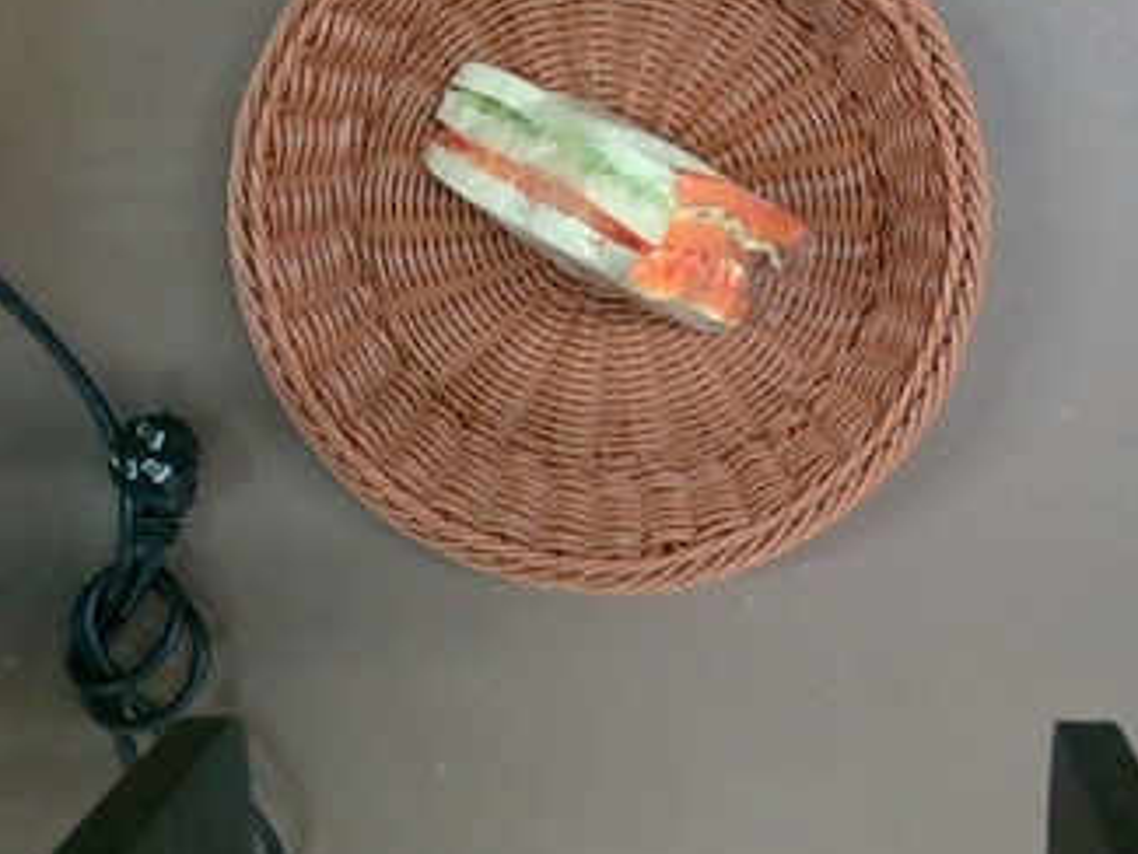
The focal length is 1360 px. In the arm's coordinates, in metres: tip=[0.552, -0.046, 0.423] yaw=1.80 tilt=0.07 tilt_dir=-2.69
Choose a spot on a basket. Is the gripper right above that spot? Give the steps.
Basket: at (554, 435)
Spot straight below the gripper: (744, 338)
Error right in the image ≈ -0.080 m
Error up in the image ≈ -0.041 m
Image right, in the arm's axes = (cos(yaw), sin(yaw)) = (cos(1.80), sin(1.80)) = (-0.227, 0.974)
Image up, in the arm's axes = (-sin(yaw), cos(yaw)) = (-0.974, -0.227)
Move = error right · image right + error up · image up = -0.080 · (-0.227, 0.974) + (-0.041) · (-0.974, -0.227) = (0.058, -0.069) m
Goal = tip + move = (0.552, -0.046) + (0.058, -0.069) = (0.610, -0.115) m
Distance to move = √(0.058² + (-0.069)²) = 0.090 m
Lined up (within 0.02 m)? 0.090 ≥ 0.02, so no
